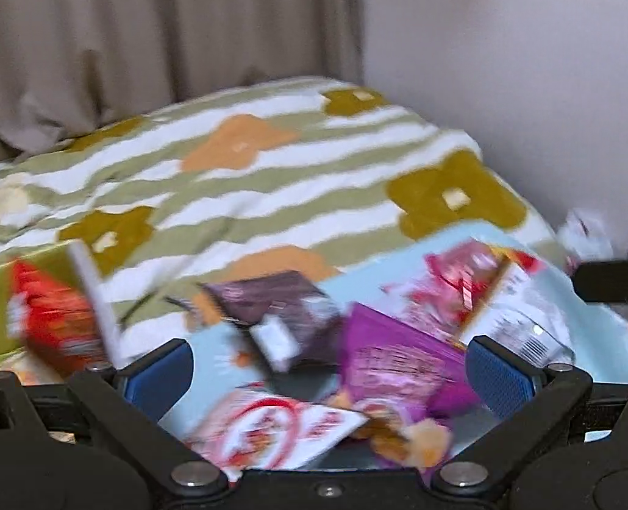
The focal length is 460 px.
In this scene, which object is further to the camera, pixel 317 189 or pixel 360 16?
pixel 360 16

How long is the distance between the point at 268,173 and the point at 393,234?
0.310m

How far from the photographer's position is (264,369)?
0.307m

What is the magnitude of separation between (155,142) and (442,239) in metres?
0.793

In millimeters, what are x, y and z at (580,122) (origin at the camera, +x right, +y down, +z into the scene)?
(567, -280, 820)

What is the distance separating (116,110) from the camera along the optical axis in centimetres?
121.1

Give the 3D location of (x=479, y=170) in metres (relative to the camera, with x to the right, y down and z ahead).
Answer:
(0.336, -0.171, 0.871)

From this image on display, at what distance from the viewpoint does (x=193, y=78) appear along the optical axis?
1345 millimetres

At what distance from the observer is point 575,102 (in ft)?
2.661

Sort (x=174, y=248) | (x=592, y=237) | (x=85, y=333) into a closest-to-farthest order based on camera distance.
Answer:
(x=85, y=333) < (x=174, y=248) < (x=592, y=237)

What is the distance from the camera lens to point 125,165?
98.6 centimetres

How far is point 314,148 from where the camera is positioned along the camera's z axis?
3.288ft

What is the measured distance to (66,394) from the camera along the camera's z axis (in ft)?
0.286

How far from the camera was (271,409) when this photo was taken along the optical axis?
26.9 centimetres

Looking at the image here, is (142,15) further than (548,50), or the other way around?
(142,15)

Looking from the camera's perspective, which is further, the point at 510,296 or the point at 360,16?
the point at 360,16

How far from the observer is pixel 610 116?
74.6cm

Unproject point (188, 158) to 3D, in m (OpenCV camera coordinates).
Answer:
(-0.290, -0.220, 0.999)

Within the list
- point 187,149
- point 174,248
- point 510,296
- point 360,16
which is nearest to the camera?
point 510,296

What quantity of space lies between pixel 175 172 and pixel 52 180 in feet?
1.066

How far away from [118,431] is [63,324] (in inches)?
8.93

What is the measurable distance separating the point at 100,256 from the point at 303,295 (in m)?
0.577

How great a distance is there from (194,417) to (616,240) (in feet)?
3.013
